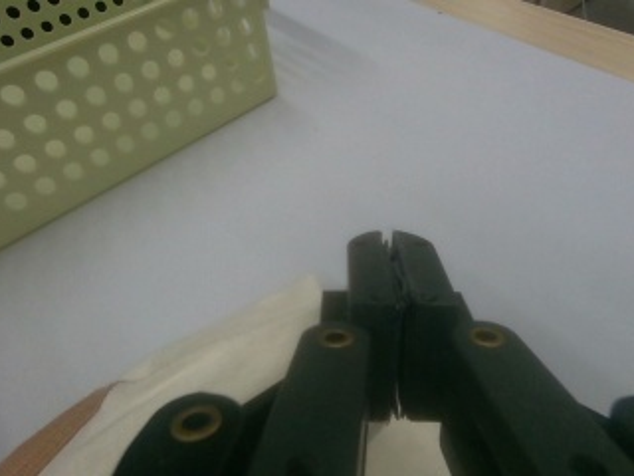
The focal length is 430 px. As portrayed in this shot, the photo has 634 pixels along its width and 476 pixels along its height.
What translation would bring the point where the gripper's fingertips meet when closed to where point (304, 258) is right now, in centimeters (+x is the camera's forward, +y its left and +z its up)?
(9.6, 2.3, -0.1)

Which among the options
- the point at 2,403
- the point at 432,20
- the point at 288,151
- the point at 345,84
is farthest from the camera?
the point at 432,20

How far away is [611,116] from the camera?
0.787 ft

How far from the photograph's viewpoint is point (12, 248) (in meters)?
0.24

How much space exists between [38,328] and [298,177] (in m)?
0.14

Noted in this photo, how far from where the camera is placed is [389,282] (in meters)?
0.09

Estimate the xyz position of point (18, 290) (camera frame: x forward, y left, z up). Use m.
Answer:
(0.221, 0.146, -0.026)

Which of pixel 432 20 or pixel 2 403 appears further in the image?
pixel 432 20

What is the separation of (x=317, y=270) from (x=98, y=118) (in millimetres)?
139

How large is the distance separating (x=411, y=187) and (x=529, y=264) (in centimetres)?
7.2

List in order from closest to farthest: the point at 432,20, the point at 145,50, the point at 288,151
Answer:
the point at 145,50 → the point at 288,151 → the point at 432,20

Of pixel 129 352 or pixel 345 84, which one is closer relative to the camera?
pixel 129 352

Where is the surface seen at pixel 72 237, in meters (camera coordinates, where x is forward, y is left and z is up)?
(0.239, 0.130, 0.001)

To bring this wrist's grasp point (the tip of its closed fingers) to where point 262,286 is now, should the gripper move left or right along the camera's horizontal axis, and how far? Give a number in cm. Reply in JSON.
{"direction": "left", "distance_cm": 4.2}

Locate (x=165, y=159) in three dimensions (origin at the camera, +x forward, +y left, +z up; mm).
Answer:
(268, 91, 48)

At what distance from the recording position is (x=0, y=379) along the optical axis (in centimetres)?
19.1

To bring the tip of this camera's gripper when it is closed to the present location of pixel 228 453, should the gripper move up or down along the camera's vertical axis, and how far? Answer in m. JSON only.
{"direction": "down", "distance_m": 0.018}

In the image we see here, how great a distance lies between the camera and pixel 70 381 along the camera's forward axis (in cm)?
18.6

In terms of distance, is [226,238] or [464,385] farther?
[226,238]

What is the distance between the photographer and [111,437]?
6.57 inches

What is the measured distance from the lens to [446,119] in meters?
0.26

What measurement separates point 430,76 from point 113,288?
0.764 ft

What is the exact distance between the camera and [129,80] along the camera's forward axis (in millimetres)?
226

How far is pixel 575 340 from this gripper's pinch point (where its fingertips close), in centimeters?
10.5

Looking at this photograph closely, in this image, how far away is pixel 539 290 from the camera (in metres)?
0.18

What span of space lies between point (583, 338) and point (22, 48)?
0.43 meters

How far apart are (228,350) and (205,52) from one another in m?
0.16
